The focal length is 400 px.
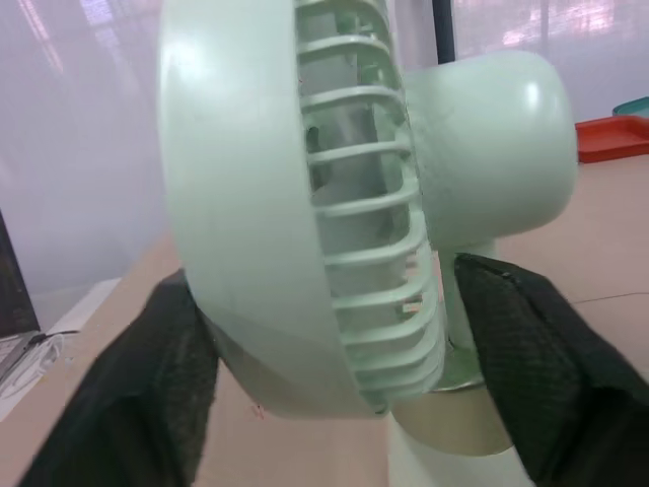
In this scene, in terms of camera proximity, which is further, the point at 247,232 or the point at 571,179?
the point at 571,179

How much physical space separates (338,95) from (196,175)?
0.093ft

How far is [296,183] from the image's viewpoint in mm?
62

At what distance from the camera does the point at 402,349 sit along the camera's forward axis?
78 millimetres

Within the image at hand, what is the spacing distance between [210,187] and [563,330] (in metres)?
0.06

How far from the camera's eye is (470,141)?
9.3 cm

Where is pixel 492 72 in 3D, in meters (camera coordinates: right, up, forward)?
(0.041, 0.041, 0.098)

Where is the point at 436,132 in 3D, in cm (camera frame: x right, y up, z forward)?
(2.6, 2.5, 9.4)

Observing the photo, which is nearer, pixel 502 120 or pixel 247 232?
pixel 247 232

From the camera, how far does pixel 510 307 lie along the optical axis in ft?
0.24

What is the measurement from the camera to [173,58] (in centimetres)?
6.6

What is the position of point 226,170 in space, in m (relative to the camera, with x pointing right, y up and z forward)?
(-0.015, 0.011, 0.063)

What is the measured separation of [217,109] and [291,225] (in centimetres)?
2.2

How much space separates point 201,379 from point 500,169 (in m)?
0.08

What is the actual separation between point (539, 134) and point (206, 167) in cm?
7.6

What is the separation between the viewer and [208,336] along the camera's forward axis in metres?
0.07

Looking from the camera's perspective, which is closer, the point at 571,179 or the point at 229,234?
the point at 229,234

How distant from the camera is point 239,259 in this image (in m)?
0.07

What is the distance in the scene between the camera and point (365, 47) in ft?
0.24

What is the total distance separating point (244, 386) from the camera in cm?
8.1
